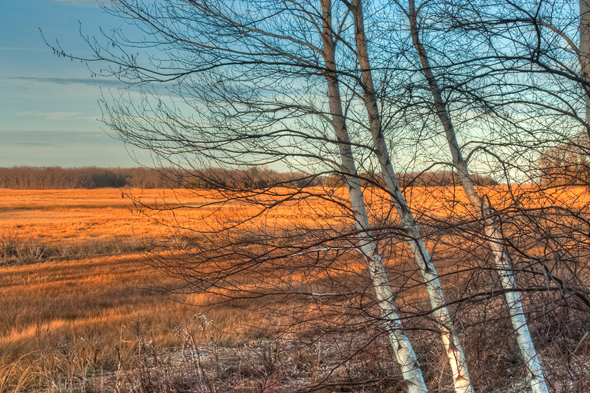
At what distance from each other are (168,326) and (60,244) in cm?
2154

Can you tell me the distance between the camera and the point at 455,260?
7.20 metres

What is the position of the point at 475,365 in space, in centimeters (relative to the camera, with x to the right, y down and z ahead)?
(238, 221, 888)

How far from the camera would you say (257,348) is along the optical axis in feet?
37.4

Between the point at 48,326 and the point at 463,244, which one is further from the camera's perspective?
the point at 48,326

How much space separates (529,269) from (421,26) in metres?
2.04

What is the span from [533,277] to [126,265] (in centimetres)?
2363

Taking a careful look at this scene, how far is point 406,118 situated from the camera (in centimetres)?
506

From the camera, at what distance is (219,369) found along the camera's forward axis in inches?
343

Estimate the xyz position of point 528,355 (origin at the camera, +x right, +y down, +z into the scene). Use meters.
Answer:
(1.92, 1.29, 5.52)

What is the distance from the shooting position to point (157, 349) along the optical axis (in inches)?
437

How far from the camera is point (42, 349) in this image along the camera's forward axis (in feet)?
36.1

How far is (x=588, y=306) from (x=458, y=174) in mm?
1992

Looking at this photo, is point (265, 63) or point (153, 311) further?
point (153, 311)

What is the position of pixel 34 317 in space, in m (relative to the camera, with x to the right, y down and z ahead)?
(-6.02, 2.76, 15.46)

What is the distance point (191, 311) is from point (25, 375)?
21.8 feet

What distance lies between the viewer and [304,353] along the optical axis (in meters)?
10.8

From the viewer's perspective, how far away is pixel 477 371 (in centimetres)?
900

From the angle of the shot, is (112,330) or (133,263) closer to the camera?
(112,330)

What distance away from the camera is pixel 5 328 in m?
14.1

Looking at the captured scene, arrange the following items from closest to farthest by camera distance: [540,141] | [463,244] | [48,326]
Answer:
[540,141] → [463,244] → [48,326]

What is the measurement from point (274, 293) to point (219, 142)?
53.4 inches

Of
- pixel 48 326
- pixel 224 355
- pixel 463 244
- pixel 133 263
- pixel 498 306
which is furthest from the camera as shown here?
pixel 133 263
